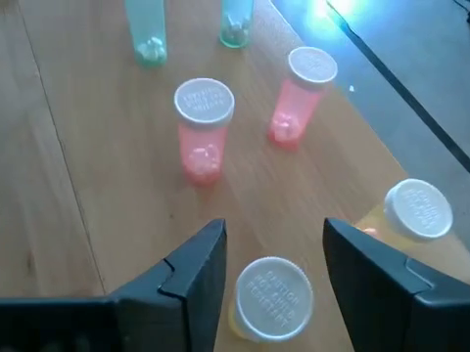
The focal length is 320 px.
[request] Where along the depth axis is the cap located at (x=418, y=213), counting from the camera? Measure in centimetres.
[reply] approximately 12.9 centimetres
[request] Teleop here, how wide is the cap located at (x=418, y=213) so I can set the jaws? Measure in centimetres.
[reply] approximately 2.6 centimetres
